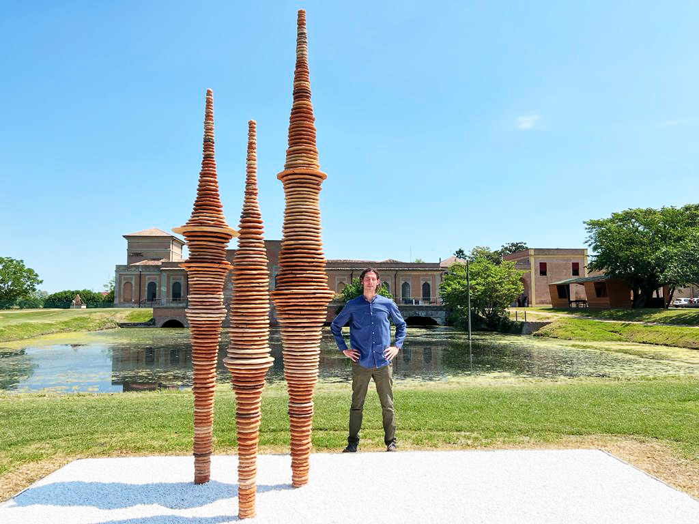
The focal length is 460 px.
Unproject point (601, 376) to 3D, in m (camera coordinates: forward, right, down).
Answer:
(13.14, 7.19, 3.27)

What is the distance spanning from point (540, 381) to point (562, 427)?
6.87 m

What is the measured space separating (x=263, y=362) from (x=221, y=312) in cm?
82

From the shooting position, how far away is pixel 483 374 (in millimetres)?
14414

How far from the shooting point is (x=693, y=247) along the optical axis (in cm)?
2728

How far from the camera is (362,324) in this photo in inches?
197

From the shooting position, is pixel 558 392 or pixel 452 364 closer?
pixel 558 392

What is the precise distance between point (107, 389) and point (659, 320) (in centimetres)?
2910

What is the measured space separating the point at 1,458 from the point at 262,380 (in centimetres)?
341

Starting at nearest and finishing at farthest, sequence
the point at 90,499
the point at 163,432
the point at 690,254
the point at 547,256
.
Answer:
the point at 90,499, the point at 163,432, the point at 690,254, the point at 547,256

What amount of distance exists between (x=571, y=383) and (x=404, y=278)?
39053mm

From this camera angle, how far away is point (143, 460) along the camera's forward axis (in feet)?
15.8

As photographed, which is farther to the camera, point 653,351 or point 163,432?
point 653,351

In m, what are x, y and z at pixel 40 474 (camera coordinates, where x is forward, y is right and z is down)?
(4.56, -3.06, 2.11)

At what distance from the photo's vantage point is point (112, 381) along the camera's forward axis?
45.3 ft

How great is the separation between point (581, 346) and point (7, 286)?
190ft

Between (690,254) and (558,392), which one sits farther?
(690,254)

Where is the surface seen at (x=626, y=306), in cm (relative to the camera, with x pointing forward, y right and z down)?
(3638, 2189, 354)

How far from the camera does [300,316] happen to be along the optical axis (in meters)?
4.06

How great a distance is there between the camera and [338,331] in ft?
16.6

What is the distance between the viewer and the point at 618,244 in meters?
34.0

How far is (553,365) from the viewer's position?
16234mm

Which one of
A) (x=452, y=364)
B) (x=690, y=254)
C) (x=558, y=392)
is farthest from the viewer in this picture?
(x=690, y=254)
